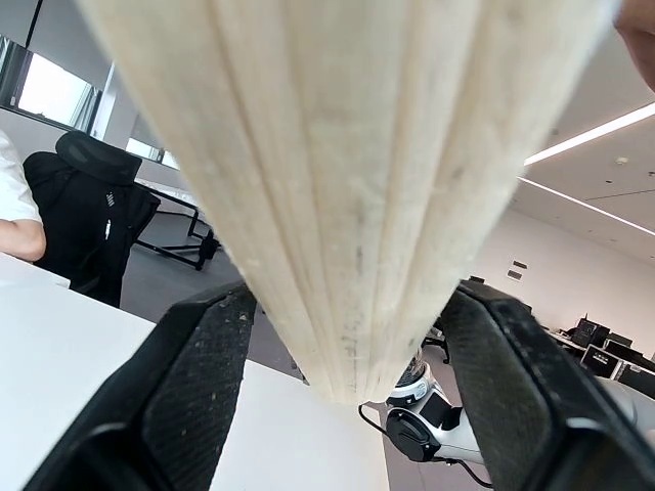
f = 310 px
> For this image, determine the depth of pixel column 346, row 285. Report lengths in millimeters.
Somewhere near 60 millimeters.
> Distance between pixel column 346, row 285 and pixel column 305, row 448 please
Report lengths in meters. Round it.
About 0.52 meters.
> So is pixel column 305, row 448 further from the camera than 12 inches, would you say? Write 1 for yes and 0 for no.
1
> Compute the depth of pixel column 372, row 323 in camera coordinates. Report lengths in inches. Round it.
About 3 inches.
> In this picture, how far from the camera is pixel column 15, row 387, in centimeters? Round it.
Roughly 39 centimeters from the viewpoint.
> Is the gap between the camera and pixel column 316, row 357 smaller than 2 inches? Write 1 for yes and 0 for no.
0
